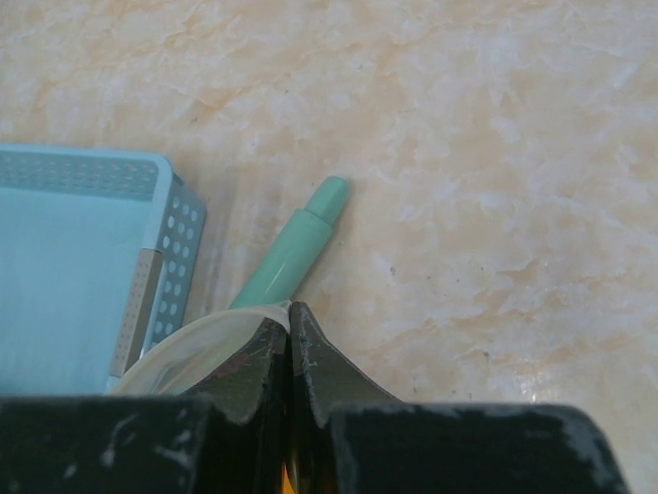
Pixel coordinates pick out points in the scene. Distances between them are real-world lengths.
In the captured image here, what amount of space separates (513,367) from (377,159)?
0.579ft

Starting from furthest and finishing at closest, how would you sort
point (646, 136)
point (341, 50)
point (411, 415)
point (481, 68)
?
point (341, 50)
point (481, 68)
point (646, 136)
point (411, 415)

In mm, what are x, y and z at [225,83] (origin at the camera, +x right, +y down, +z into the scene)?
(-94, -147, 396)

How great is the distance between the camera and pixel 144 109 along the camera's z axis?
16.03 inches

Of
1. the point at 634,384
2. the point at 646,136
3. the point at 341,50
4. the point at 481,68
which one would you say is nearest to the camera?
the point at 634,384

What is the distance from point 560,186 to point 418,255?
0.354 ft

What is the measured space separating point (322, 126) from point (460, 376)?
0.711 ft

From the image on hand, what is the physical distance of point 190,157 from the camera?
38.3 centimetres

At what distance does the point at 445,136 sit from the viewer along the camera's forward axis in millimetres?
343

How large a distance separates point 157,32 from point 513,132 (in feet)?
1.128

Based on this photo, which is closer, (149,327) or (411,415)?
(411,415)

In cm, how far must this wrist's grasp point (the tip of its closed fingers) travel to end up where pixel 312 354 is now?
5.2

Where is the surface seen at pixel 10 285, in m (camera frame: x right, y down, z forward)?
(-0.291, 0.035, 0.386)

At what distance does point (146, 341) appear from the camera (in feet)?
0.924

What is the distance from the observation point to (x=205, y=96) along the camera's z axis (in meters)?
0.397

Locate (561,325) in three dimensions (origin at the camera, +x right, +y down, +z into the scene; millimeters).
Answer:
(150, 51, 294)

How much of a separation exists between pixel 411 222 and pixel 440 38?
0.158 meters

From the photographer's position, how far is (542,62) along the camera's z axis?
34.3 centimetres

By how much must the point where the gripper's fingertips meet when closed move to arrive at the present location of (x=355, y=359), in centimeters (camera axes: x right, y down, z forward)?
(3.1, 5.8, 16.5)

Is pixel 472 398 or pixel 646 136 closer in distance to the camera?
pixel 472 398

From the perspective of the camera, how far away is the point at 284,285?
310 millimetres

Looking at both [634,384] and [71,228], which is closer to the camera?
[634,384]

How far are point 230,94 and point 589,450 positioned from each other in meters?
0.404

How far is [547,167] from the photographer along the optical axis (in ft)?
1.057

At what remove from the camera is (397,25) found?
37.6cm

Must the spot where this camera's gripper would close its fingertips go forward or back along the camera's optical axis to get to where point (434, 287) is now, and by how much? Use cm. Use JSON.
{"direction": "forward", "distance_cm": 16.8}

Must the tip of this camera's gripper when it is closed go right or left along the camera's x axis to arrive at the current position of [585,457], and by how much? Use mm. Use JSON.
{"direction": "right", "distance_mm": 31}
